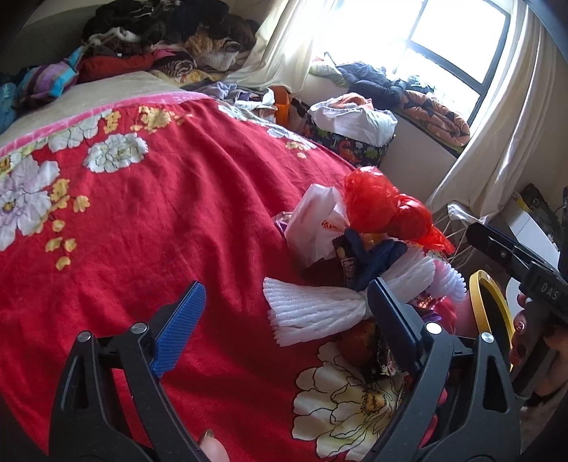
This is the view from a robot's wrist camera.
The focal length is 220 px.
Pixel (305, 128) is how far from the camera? 1238 mm.
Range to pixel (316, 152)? 425 mm.
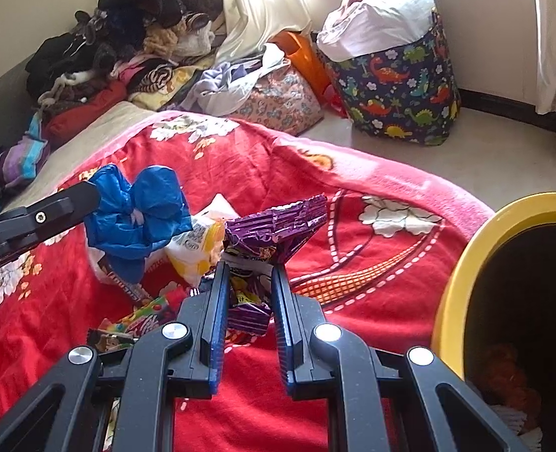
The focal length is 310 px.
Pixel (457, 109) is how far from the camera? 1091 mm.
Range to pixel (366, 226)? 285 mm.
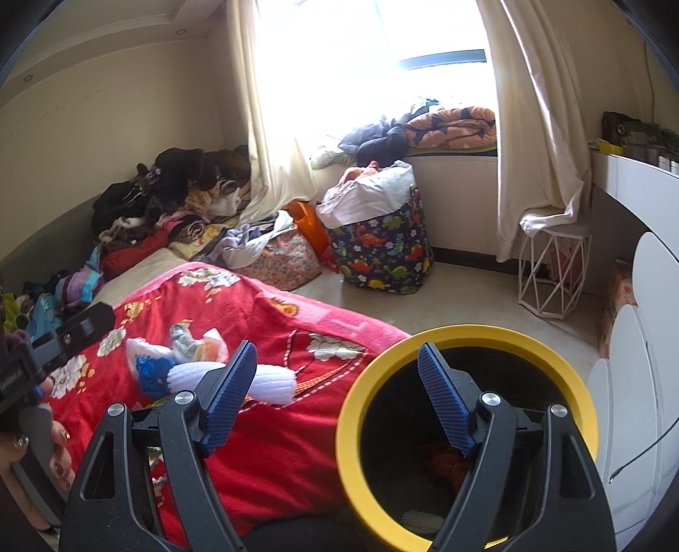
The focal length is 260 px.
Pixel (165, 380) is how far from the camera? 264 mm.
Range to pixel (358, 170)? 1199 mm.
